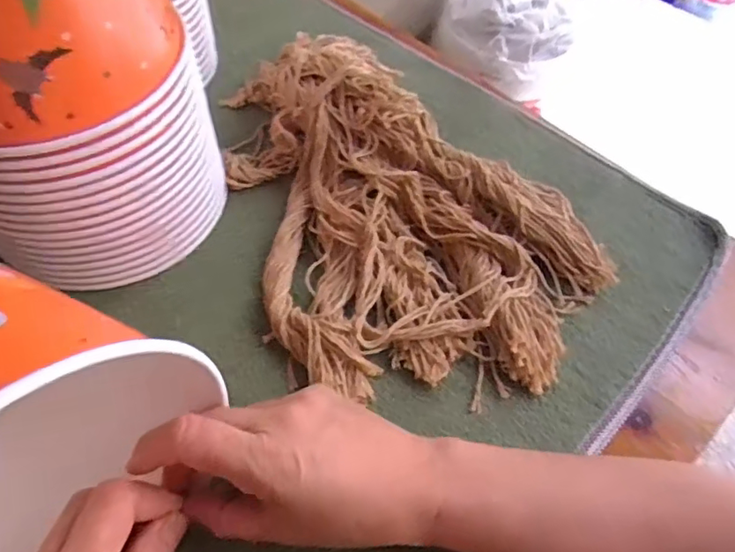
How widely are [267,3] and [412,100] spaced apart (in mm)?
531

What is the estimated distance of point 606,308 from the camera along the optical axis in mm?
368

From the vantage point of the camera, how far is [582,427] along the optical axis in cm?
32.4

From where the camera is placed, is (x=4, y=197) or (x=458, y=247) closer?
(x=4, y=197)

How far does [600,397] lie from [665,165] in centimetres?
142.8

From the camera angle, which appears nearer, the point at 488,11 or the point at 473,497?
the point at 473,497

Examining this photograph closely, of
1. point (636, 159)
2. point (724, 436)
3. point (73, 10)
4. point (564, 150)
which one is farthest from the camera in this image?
point (636, 159)

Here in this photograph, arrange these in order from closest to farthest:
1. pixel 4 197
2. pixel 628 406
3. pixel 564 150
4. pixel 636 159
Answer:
pixel 4 197, pixel 628 406, pixel 564 150, pixel 636 159

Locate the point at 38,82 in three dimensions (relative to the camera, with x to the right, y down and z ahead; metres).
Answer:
(-0.151, -0.089, 0.247)

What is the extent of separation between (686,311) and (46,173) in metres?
0.41

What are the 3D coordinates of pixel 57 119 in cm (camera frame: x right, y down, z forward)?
(-15.0, -7.6, 26.1)

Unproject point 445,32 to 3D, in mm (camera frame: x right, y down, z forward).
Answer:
(167, -523, 1155)

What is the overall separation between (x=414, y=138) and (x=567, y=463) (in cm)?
24.2

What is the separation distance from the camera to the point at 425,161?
39.9 centimetres

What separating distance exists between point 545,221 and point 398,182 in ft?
0.35

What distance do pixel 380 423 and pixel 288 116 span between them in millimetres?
245

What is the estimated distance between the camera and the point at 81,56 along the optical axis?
25.1 cm

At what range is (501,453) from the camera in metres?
0.27

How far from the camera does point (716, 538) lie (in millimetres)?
260

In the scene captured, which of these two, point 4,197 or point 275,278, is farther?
point 275,278

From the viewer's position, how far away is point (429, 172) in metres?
0.40

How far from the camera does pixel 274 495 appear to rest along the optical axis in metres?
0.23

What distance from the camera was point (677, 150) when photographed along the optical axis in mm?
1454
